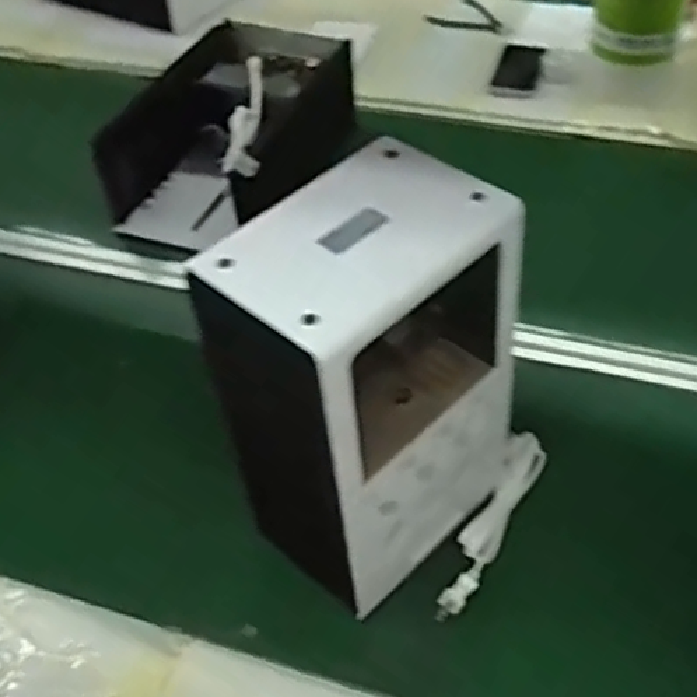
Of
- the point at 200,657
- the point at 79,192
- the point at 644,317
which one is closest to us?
the point at 200,657

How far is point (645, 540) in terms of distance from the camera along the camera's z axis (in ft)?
2.934

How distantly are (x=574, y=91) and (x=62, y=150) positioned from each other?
832 mm

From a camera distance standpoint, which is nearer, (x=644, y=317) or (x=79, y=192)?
(x=644, y=317)

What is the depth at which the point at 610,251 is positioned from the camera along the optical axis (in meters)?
1.227

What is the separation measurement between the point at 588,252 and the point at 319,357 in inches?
31.17

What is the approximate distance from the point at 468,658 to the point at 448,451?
0.302 meters

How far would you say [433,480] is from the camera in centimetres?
74.2

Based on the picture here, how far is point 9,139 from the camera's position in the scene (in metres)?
1.467

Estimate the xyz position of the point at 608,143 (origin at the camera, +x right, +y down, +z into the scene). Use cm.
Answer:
(36.8, -29.0, 124.2)

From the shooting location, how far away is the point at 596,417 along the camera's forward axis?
943 mm

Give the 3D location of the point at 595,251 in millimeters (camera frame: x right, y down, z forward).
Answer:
(348, -137, 1235)

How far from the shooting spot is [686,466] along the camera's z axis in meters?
0.893

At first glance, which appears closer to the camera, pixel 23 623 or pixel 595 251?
pixel 23 623

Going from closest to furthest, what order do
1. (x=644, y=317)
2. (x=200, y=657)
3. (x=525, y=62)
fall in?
(x=200, y=657), (x=644, y=317), (x=525, y=62)

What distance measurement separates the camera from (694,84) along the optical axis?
4.252ft

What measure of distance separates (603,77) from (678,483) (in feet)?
2.219

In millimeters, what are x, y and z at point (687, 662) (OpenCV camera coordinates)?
(325, 300, 832)

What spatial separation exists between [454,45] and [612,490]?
0.856 metres

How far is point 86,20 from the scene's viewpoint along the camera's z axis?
5.181ft

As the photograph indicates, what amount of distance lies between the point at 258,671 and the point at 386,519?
163 mm

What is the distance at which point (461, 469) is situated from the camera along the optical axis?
771 mm

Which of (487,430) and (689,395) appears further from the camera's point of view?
(689,395)
